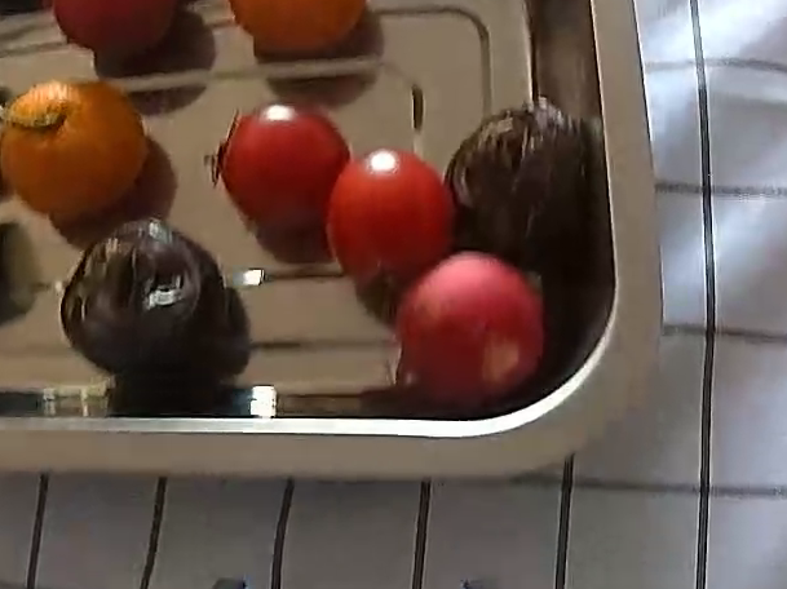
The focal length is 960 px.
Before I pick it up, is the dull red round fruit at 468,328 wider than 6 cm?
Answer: no
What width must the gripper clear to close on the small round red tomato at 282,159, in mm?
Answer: It's about 32 mm across.
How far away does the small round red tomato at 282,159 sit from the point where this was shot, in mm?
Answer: I'd estimate 248 mm.
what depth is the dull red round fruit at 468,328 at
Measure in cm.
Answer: It's 22.2 cm away.
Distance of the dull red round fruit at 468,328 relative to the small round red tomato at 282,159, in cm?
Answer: Around 7.0 cm, point to point.
